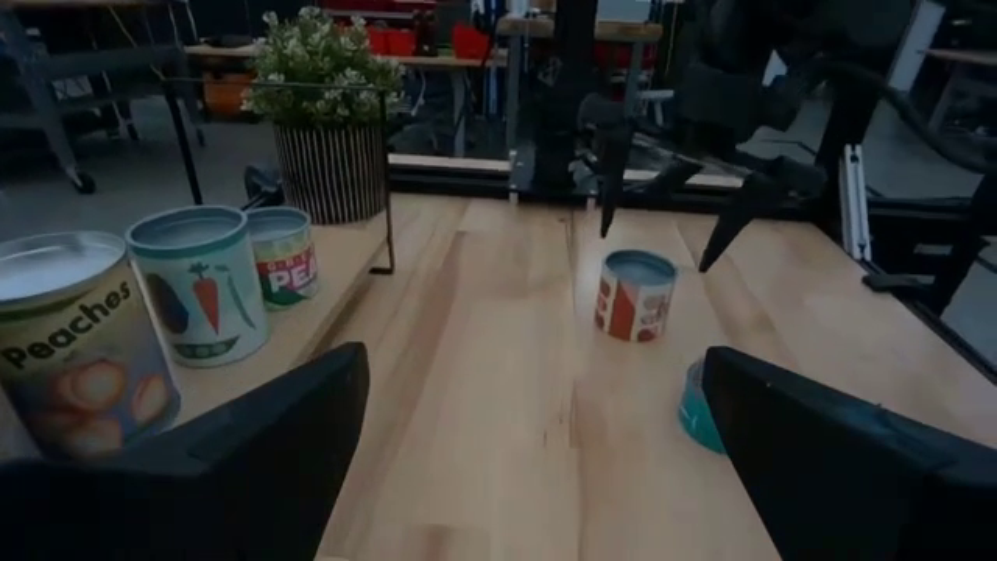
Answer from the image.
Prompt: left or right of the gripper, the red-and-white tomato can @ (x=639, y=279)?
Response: Right.

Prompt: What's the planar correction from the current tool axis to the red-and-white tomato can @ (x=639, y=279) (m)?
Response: Right: 0.106 m, down: 0.086 m.

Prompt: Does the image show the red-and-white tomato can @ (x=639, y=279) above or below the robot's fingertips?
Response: Above.

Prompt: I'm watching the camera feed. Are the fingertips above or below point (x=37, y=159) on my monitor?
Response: Below.

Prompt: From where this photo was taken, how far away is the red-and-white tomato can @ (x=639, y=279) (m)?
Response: 0.429 m.

